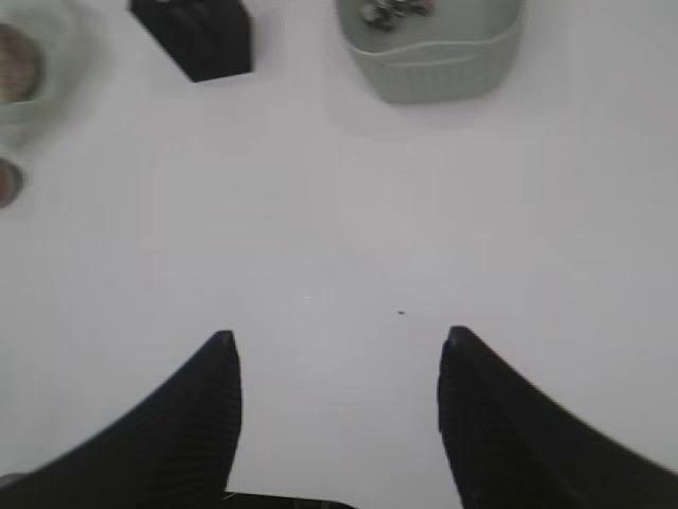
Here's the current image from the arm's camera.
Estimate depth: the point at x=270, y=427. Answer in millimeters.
432 mm.
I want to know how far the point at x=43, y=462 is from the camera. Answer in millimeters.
470 mm.
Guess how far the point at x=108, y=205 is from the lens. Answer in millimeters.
538 mm.
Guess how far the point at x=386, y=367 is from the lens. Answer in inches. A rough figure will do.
17 in.
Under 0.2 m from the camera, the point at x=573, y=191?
No.
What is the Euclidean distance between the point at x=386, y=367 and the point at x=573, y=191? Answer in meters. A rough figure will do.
0.21 m.
